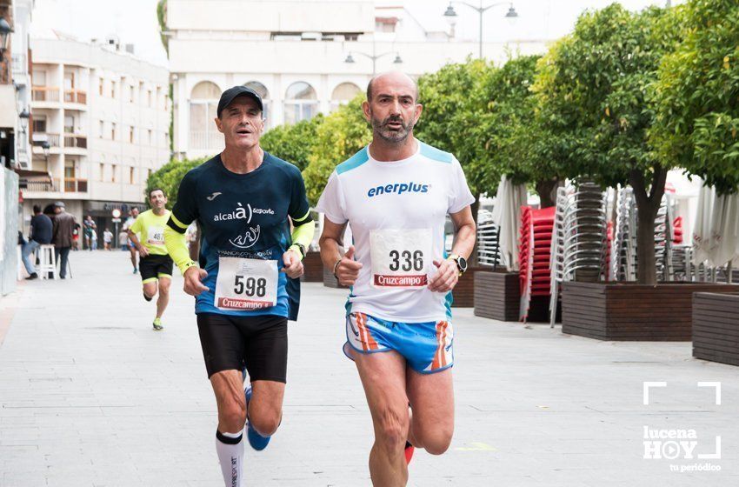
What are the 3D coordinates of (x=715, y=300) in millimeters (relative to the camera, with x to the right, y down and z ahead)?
(3486, 573, 13859)

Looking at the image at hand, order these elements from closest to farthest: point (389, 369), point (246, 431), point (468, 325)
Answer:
point (389, 369), point (246, 431), point (468, 325)

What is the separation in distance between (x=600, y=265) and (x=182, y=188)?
13.4m

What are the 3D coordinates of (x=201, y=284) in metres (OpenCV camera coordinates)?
(-0.81, 0.20, 6.60)

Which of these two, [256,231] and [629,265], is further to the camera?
[629,265]

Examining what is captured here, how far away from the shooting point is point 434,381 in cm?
575

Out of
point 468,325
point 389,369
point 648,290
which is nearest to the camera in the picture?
point 389,369

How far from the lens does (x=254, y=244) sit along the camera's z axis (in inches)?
264

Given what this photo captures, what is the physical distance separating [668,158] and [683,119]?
63 cm

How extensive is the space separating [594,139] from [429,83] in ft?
43.9

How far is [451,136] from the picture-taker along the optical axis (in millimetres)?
28422

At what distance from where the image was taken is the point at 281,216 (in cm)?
673

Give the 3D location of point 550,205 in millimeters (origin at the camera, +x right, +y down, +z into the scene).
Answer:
(3142, -656, 23875)

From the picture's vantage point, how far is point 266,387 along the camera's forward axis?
21.6 feet

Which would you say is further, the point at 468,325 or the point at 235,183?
the point at 468,325

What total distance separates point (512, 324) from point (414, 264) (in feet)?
48.5

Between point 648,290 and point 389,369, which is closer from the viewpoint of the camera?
point 389,369

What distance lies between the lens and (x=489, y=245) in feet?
90.8

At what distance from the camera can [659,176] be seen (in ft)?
60.5

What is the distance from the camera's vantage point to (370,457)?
5.62m

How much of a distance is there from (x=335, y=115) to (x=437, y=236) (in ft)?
135

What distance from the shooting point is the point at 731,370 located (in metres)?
13.1

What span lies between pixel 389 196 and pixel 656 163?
12.9 metres
